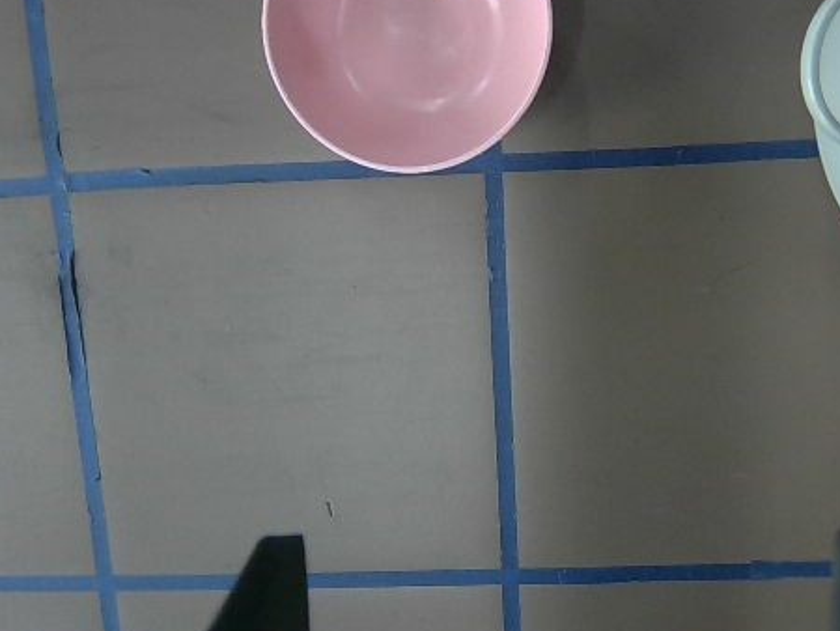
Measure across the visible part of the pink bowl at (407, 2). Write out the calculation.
Actual size ≈ 13.3 cm
Edge pixels: (262, 24), (549, 24)
Size in pixels = 549 - 262 = 287 px
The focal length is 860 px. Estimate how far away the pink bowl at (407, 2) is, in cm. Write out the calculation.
Distance from the camera = focal length × actual size / size in pixels = 860 × 13.3 / 287 = 39.9 cm
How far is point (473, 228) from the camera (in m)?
0.466
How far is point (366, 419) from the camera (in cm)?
48.5
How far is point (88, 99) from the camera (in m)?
0.465
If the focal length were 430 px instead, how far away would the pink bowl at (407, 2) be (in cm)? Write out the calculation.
Distance from the camera = focal length × actual size / size in pixels = 430 × 13.3 / 287 = 19.9 cm
